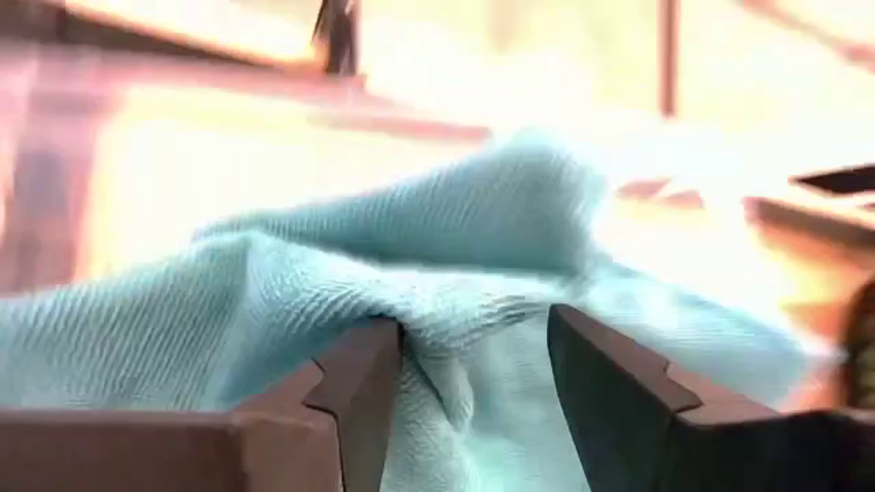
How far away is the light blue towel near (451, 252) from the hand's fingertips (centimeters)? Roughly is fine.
Approximately 3 centimeters.
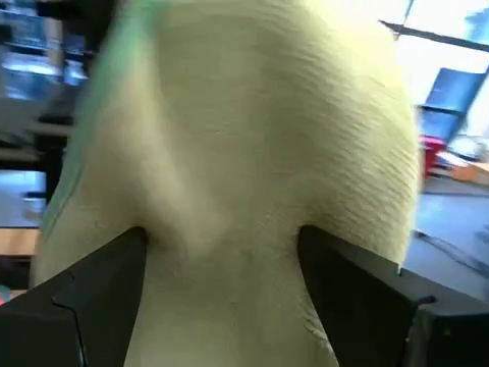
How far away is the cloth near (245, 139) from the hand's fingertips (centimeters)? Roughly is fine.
Approximately 3 centimeters.
